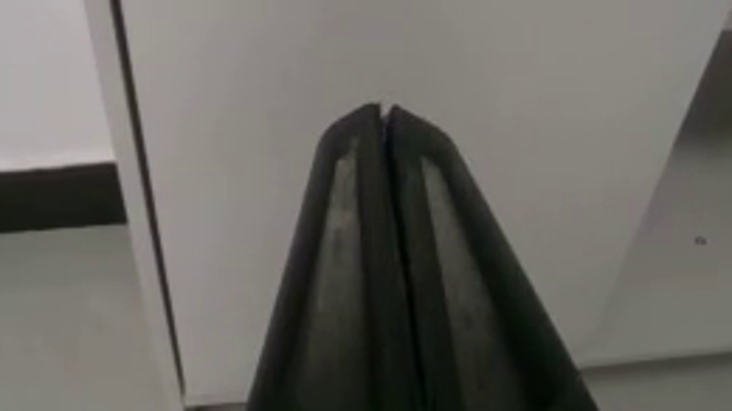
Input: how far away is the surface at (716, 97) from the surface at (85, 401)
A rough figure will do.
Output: 449 mm.
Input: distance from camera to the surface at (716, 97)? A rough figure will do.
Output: 604 mm.
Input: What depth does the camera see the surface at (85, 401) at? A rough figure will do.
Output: 575 mm.
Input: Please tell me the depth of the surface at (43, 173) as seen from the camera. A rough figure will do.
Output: 609 mm.
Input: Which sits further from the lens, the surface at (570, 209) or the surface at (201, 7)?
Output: The surface at (570, 209).
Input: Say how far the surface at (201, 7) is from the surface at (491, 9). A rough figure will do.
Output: 93 mm.
